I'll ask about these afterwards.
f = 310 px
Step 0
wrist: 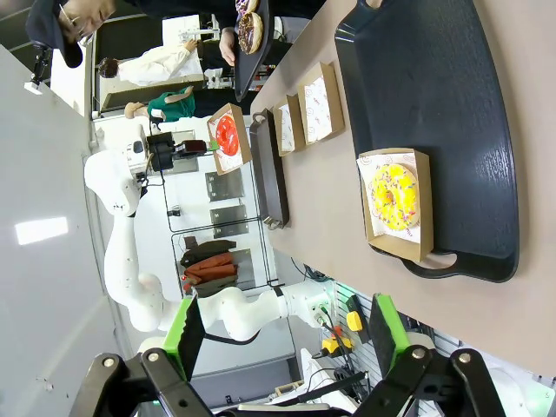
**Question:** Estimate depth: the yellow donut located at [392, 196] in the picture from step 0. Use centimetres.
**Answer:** 40.8

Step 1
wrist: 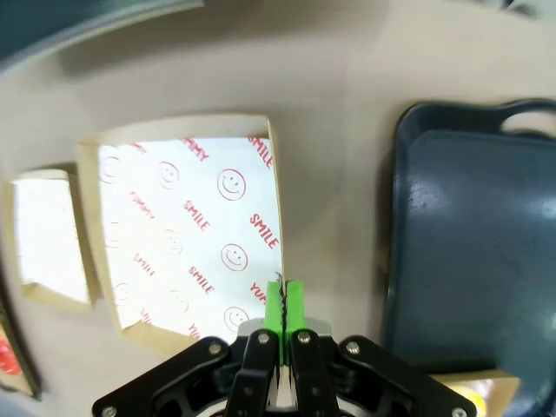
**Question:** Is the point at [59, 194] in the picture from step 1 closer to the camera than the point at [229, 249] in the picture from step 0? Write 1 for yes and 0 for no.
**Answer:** 1

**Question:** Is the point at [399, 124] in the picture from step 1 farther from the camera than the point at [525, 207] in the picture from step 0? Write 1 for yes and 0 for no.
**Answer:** 0

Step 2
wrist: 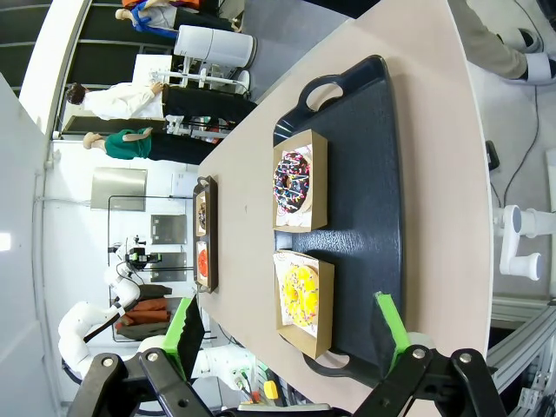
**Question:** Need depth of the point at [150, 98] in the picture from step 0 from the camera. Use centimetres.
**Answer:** 406.4

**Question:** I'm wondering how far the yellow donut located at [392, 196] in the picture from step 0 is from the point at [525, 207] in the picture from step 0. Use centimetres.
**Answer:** 18.6

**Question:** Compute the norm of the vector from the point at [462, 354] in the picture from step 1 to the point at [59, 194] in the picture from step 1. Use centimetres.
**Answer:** 43.7

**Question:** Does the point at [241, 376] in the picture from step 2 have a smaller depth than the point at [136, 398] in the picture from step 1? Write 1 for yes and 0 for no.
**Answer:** 0

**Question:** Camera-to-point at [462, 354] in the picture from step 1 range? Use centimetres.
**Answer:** 25.2

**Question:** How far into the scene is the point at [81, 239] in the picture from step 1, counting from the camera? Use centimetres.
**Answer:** 26.4

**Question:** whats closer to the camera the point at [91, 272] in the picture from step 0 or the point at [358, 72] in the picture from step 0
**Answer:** point at [358, 72] in the picture from step 0

